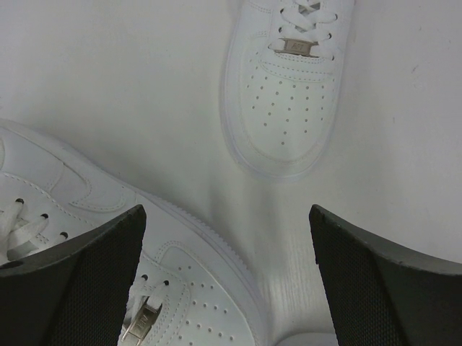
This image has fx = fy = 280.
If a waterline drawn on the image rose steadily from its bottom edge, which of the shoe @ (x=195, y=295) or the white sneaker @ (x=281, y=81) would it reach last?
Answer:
the white sneaker
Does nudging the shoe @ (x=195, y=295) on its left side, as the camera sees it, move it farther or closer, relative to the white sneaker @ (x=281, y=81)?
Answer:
closer
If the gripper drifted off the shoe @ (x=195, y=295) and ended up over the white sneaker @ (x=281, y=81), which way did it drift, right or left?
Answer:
right
